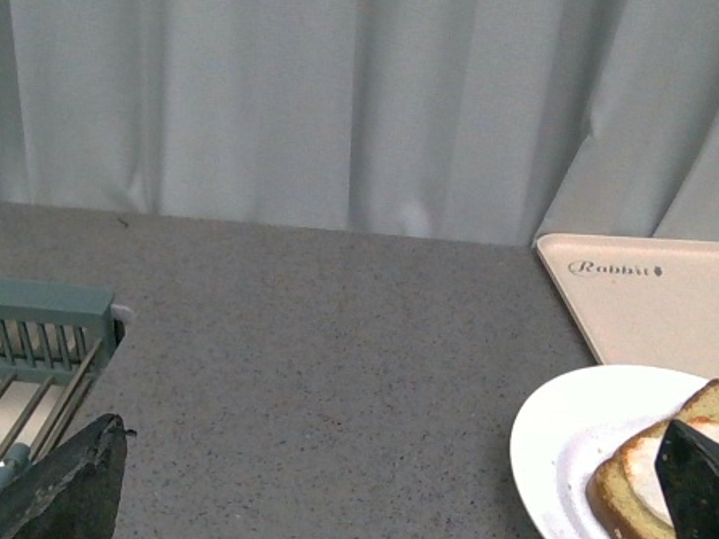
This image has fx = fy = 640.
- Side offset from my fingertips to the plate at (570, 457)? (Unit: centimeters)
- right 14.8 cm
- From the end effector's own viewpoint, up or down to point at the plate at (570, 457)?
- down
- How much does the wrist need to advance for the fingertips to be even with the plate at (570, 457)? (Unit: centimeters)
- 23.5 cm
